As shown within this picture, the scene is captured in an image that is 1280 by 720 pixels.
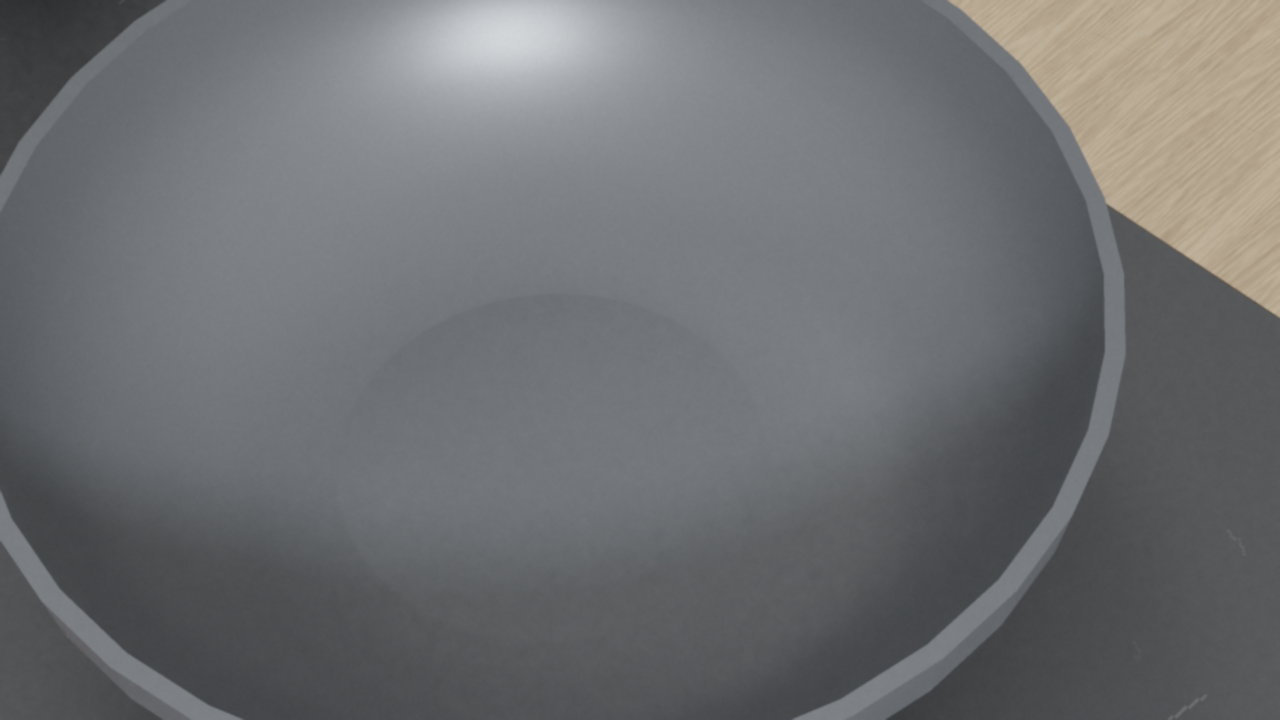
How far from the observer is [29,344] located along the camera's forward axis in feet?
1.440

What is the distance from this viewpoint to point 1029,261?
0.448 m

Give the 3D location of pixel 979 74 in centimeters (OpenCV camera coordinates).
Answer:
(5.5, -4.6, 45.4)

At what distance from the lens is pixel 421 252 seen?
0.485 metres

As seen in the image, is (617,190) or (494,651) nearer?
(494,651)

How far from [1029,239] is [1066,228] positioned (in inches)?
0.41

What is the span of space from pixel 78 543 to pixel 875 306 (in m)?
0.137

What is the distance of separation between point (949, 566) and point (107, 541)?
0.129m

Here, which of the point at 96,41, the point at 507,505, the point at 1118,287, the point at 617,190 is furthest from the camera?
the point at 96,41

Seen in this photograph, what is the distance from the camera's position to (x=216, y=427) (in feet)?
1.506

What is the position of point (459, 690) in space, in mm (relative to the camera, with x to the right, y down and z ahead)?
(-28, 51, 431)

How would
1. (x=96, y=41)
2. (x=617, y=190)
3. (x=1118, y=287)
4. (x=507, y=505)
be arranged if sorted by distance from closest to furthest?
(x=1118, y=287), (x=507, y=505), (x=617, y=190), (x=96, y=41)

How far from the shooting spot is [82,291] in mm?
453

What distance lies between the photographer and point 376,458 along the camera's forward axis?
0.460m

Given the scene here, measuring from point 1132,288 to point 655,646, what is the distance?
111 mm

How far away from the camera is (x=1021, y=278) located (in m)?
0.449

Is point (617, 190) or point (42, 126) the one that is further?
point (617, 190)

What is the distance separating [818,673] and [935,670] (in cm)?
4.2

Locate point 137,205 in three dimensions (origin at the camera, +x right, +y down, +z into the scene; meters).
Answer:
(-0.083, -0.026, 0.464)

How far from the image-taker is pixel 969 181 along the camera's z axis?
0.461m

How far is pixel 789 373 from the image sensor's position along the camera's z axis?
46.8 cm

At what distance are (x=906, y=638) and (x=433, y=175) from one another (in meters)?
0.127
